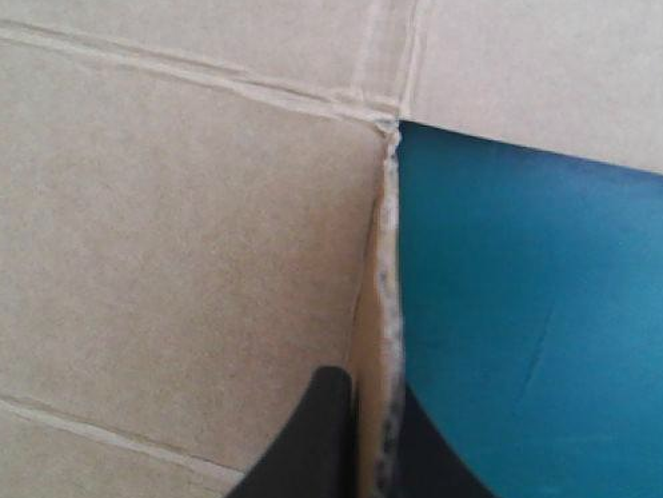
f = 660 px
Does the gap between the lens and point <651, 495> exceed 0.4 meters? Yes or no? no
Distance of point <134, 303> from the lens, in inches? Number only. 7.0
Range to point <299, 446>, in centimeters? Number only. 9.0
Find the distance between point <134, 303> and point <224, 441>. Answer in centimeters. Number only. 4.5
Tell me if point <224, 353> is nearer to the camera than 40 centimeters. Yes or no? yes
